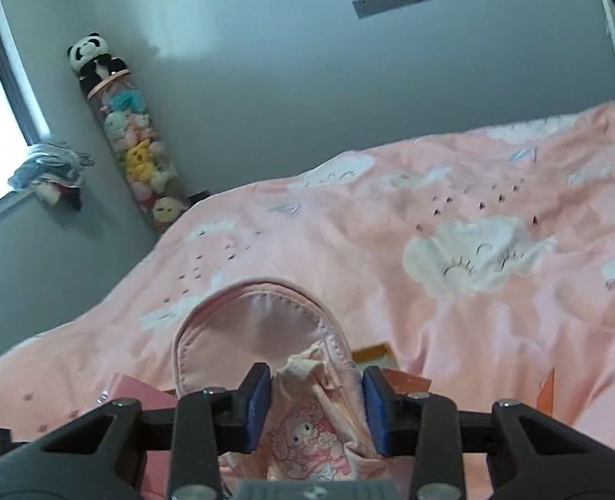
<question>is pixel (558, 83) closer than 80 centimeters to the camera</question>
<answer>no</answer>
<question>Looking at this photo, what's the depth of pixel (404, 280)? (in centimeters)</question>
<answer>It's 56.3 centimeters away.</answer>
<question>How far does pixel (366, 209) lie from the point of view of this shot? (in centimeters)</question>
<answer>About 68.1 centimeters.</answer>
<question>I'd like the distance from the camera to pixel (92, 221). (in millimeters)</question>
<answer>Around 1879 millimeters.</answer>
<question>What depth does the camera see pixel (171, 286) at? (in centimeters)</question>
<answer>It's about 90.3 centimeters away.</answer>
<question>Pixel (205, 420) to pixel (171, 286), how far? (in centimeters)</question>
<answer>Roughly 86.9 centimeters.</answer>
